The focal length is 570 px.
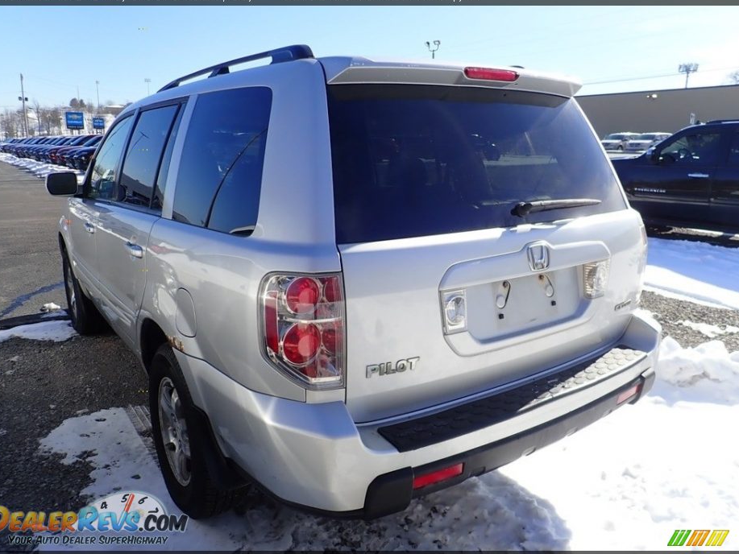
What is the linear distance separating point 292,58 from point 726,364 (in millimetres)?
3589

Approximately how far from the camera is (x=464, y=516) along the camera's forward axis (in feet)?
8.77

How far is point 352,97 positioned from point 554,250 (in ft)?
3.39

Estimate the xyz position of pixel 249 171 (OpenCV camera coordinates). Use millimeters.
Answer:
(-475, -419, 2256)

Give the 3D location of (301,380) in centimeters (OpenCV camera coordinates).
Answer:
(-23, 35, 193)

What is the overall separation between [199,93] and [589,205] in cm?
196

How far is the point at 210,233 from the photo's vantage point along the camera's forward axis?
2.34 m

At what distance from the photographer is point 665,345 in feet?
14.2

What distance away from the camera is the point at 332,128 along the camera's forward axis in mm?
2078

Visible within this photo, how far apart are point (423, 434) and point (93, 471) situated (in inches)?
81.0

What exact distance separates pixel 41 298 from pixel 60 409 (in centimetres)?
312

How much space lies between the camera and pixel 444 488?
2.07m

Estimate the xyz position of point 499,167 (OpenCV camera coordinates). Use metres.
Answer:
(0.56, -0.47, 2.48)

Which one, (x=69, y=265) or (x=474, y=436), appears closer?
(x=474, y=436)

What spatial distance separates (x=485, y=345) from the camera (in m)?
2.22

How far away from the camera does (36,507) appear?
2.79 meters

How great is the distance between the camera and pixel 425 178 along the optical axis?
87.4 inches

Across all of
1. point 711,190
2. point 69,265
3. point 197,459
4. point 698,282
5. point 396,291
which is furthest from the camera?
point 711,190

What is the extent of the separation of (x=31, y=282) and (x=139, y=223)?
507 cm

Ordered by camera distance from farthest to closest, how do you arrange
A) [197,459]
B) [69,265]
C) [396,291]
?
[69,265], [197,459], [396,291]

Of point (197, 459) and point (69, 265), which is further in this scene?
point (69, 265)

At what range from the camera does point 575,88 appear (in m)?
2.91

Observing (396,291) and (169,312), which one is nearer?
(396,291)
